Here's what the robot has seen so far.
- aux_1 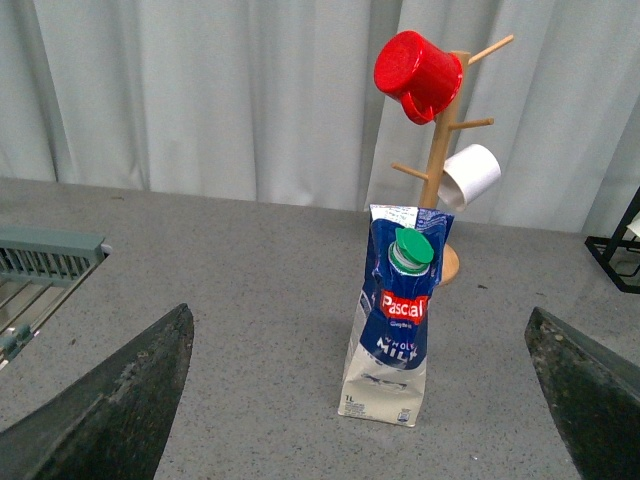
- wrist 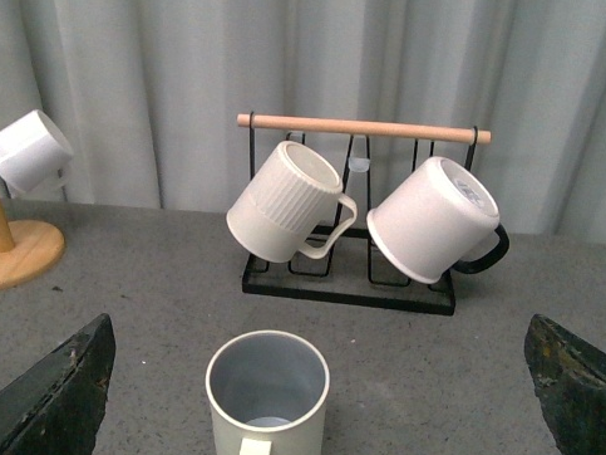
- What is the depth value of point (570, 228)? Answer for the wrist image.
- 706 millimeters
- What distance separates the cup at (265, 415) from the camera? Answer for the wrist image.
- 410 millimeters
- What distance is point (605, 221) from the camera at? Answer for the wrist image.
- 674 millimeters
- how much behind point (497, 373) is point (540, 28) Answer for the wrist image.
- 106 millimeters
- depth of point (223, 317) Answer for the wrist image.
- 508 millimeters
